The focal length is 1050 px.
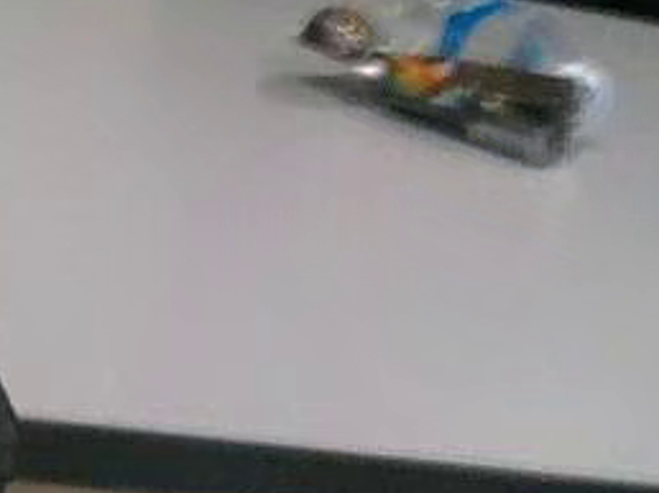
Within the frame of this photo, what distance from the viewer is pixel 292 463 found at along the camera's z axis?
24.6cm

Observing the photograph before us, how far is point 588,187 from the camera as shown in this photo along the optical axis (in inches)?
19.06

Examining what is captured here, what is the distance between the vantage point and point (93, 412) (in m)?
0.240

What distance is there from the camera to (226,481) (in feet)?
0.802

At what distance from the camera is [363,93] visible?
552 mm

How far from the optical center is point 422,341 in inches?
12.23
